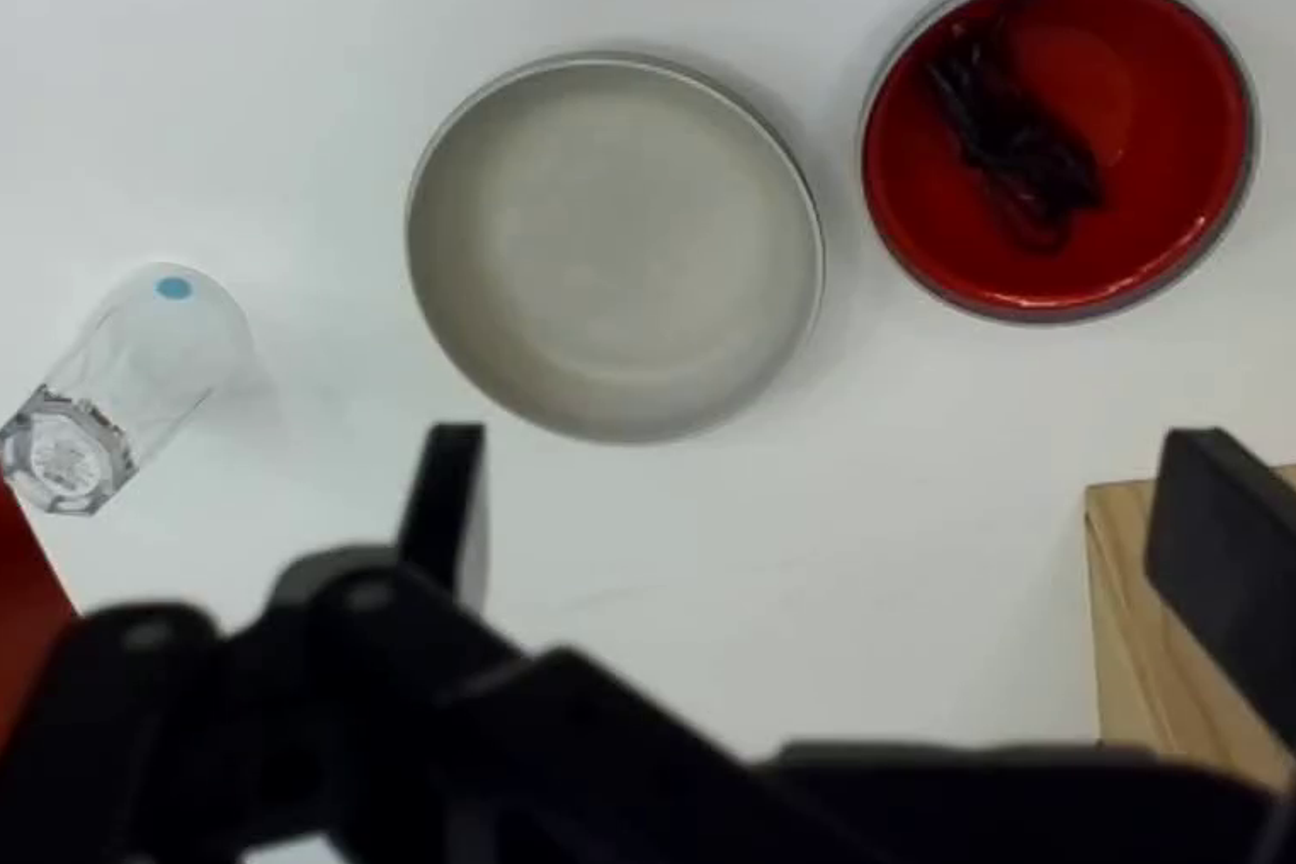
For the beige-grey bowl at (614, 245) versus the orange bowl at (1176, 213), the deeper object is the beige-grey bowl.
To fit around the beige-grey bowl at (614, 245), the fingers should spread 8.8 inches.
